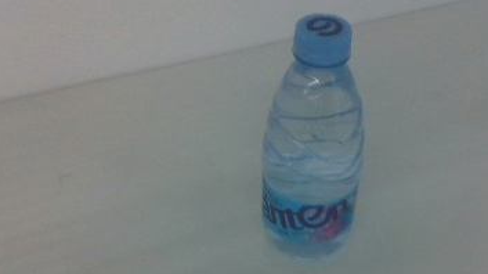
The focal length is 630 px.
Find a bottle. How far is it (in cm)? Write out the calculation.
Location: (311, 143)
Endpoints: (265, 128), (364, 139)
Span in the image = √((364 − 265)² + (139 − 128)²) = 100 px
Physical span ≈ 6.2 cm
Depth = focal length × physical span / span in the image = 630 × 6.2 / 100 = 39.1 cm
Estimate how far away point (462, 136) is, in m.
0.540
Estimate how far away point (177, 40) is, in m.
0.592
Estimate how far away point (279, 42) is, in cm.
64.5
